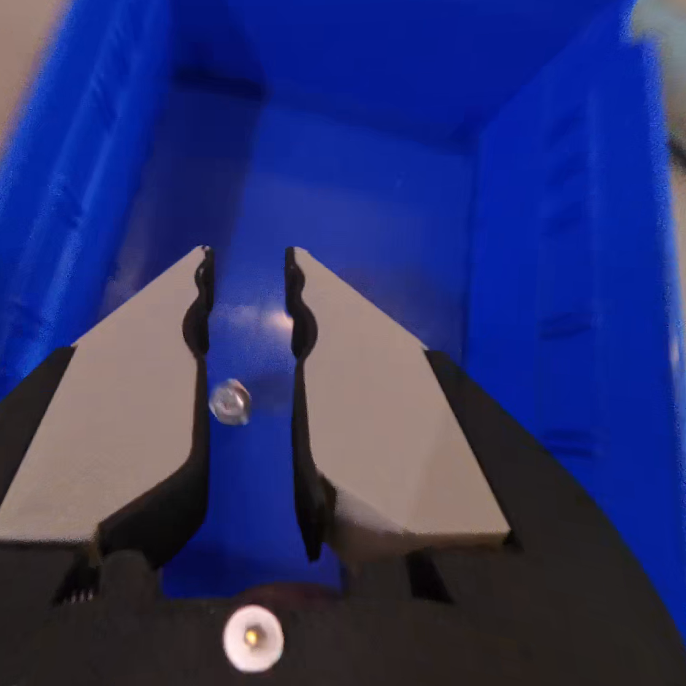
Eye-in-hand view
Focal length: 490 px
Query: What's the range from the camera to point x=175, y=341?
Result: around 92 millimeters
Query: ok so point x=400, y=452 and point x=455, y=35, which one is further away from the camera in this shot
Result: point x=455, y=35
Query: i need the depth for point x=561, y=130
Result: around 238 millimeters
